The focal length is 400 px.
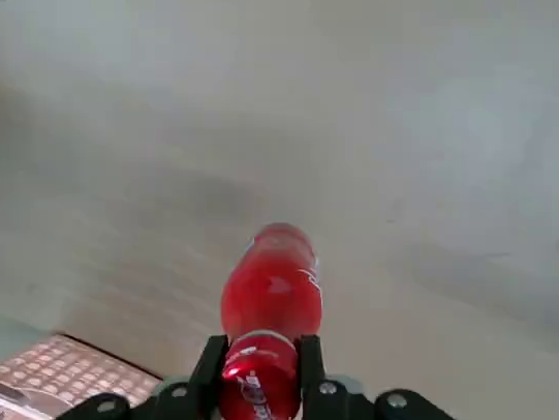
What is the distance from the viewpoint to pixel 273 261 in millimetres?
191

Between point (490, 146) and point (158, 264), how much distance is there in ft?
1.47

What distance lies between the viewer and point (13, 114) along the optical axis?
1.821ft

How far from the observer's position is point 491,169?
0.46 meters

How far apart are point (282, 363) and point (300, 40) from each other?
42.3 centimetres

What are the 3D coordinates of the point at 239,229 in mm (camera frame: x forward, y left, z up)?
(528, 52, -25)

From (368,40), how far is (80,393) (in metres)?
0.55

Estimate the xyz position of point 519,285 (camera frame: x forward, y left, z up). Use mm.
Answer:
(476, -292, -91)

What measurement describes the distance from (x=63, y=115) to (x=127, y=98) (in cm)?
9.8

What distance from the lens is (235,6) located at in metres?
0.47

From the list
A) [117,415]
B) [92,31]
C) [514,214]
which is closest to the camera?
[117,415]

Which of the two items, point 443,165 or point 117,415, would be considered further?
point 443,165

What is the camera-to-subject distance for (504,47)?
16.87 inches

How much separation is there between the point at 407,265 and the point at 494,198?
0.13m

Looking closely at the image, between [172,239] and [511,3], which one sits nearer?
[511,3]

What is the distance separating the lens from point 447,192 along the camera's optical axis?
0.47 meters

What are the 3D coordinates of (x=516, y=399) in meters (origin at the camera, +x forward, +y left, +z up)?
(0.505, -0.306, -0.245)

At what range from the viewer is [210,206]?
52.9cm

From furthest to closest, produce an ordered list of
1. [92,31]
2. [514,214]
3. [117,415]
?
[92,31], [514,214], [117,415]

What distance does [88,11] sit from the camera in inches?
19.97

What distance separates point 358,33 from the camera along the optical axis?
0.45 m

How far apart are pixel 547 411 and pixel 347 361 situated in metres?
0.26

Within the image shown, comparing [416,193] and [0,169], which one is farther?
[0,169]
